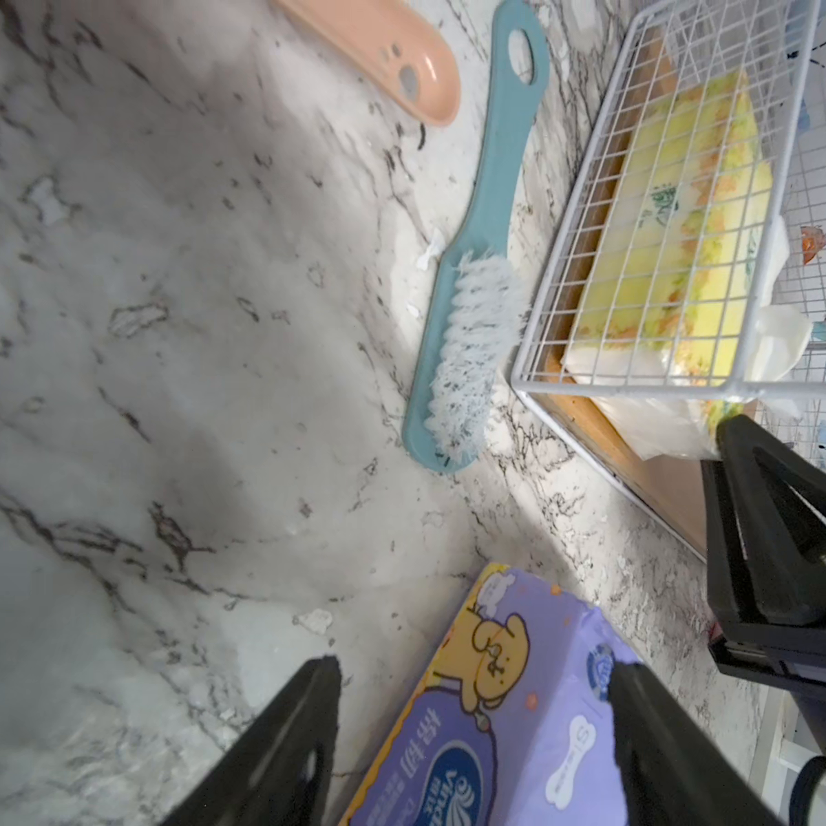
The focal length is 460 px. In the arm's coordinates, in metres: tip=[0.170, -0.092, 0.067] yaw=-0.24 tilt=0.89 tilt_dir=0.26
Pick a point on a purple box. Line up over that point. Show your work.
Purple box: pixel (522, 758)
Spot straight below the gripper: (324, 593)
Error right in the image ≈ 0.023 m
Error up in the image ≈ -0.032 m
Image right, in the arm's axes = (cos(yaw), sin(yaw)) = (cos(-0.24), sin(-0.24)) = (0.971, -0.238)
Image up, in the arm's axes = (-sin(yaw), cos(yaw)) = (0.238, 0.971)
Move = error right · image right + error up · image up = 0.023 · (0.971, -0.238) + (-0.032) · (0.238, 0.971) = (0.015, -0.037) m
Target = tip + move = (0.170, -0.092) + (0.015, -0.037) = (0.185, -0.129) m
Length of the move = √(0.015² + (-0.037)²) = 0.040 m
Lined up to begin with (within 0.02 m)? 0.040 ≥ 0.02, so no
